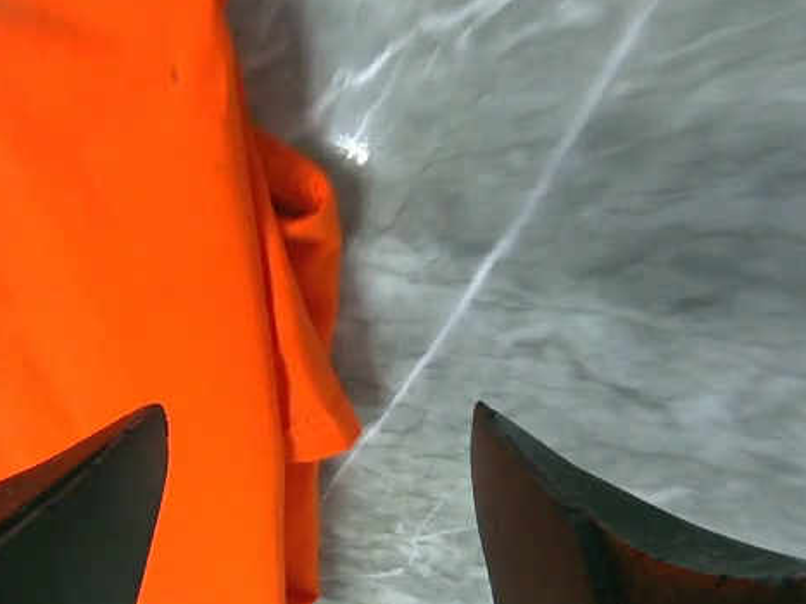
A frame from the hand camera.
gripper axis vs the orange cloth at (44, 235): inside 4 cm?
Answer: no
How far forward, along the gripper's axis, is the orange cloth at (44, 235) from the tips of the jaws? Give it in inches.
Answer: 2.1 in more.
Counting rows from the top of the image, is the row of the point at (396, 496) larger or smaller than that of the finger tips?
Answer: The row number is larger for the point at (396, 496).
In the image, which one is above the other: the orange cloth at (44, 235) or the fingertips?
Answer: In the image, the orange cloth at (44, 235) is above the fingertips.
